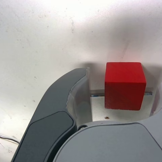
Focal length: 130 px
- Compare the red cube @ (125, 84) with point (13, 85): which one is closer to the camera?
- The red cube @ (125, 84).
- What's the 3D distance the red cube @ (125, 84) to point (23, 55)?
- 5.3 inches.
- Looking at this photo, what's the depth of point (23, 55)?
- 7.0 inches.
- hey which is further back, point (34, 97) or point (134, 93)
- Point (34, 97).
